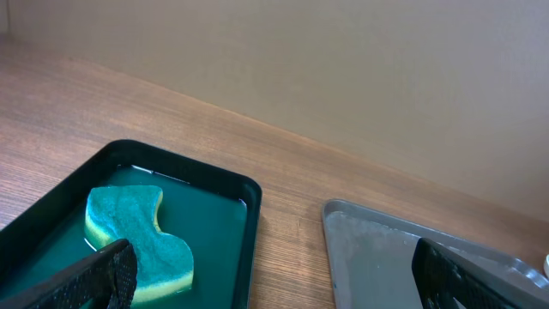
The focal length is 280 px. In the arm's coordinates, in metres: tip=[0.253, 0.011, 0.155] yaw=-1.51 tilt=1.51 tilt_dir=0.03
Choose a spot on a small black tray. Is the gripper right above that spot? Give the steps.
Small black tray: pixel (27, 232)
Where the gripper would land: below the picture
Error right in the picture ≈ -0.153 m
Error up in the picture ≈ 0.092 m
Picture right, in the arm's axes = (cos(yaw), sin(yaw)) = (cos(-1.51), sin(-1.51)) = (0.061, -0.998)
Picture up, in the arm's axes = (-sin(yaw), cos(yaw)) = (0.998, 0.061)
Move = error right × picture right + error up × picture up = -0.153 × (0.061, -0.998) + 0.092 × (0.998, 0.061) = (0.082, 0.158) m
Goal = tip + move = (0.253, 0.011) + (0.082, 0.158) = (0.335, 0.169) m
Distance to move = √(0.082² + 0.158²) = 0.178 m
Lined up (within 0.02 m)? 0.178 ≥ 0.02, so no
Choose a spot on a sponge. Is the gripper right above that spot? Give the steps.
Sponge: pixel (123, 206)
Where the gripper would land: below the picture
Error right in the picture ≈ -0.098 m
Error up in the picture ≈ 0.131 m
Picture right, in the arm's axes = (cos(yaw), sin(yaw)) = (cos(-1.51), sin(-1.51)) = (0.061, -0.998)
Picture up, in the arm's axes = (-sin(yaw), cos(yaw)) = (0.998, 0.061)
Move = error right × picture right + error up × picture up = -0.098 × (0.061, -0.998) + 0.131 × (0.998, 0.061) = (0.125, 0.106) m
Goal = tip + move = (0.253, 0.011) + (0.125, 0.106) = (0.378, 0.117) m
Distance to move = √(0.125² + 0.106²) = 0.164 m
Lined up (within 0.02 m)? 0.164 ≥ 0.02, so no
